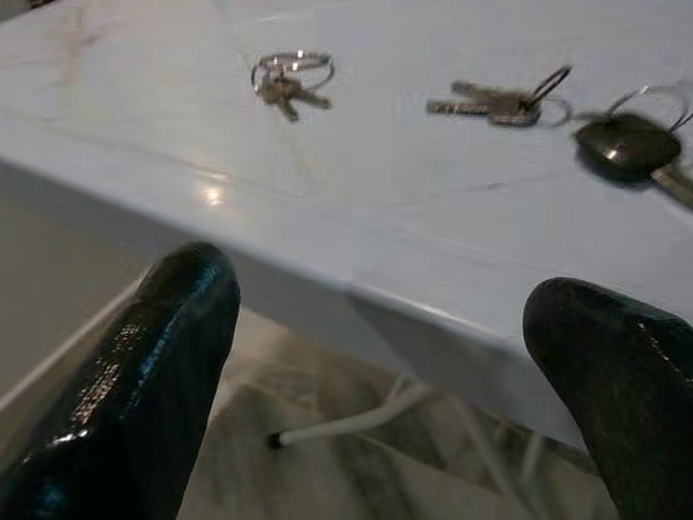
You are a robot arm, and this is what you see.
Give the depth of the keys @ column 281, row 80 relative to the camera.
I'd estimate 27.5 centimetres.
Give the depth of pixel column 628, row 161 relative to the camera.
I'd estimate 18.1 centimetres.
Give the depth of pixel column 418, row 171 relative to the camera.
I'd estimate 20.2 centimetres.
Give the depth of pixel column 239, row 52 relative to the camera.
I'd estimate 31.1 centimetres.
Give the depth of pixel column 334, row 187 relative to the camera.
I'd estimate 20.2 centimetres.
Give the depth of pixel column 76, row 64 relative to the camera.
I'd estimate 33.9 centimetres.
